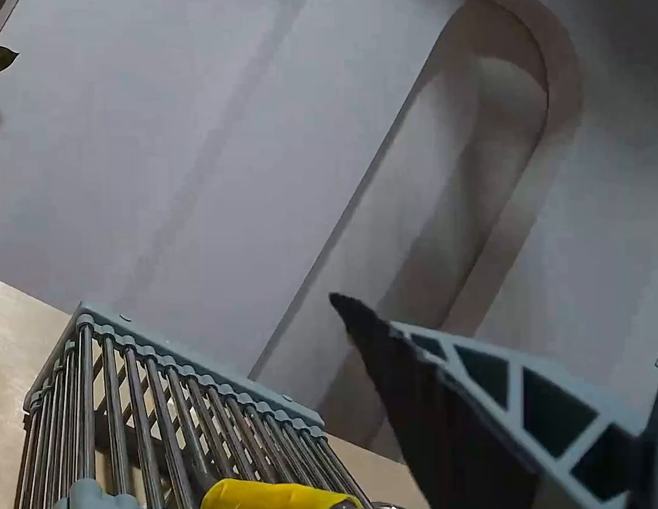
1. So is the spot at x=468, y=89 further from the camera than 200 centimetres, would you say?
yes
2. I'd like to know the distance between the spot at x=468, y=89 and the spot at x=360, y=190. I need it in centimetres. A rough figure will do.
approximately 63 centimetres
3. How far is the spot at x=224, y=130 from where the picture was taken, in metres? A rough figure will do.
approximately 1.82 metres
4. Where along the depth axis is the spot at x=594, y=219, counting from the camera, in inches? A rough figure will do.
approximately 101 inches
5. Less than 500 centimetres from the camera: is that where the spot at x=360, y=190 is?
yes
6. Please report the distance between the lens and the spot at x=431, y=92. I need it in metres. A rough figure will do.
approximately 2.27 metres
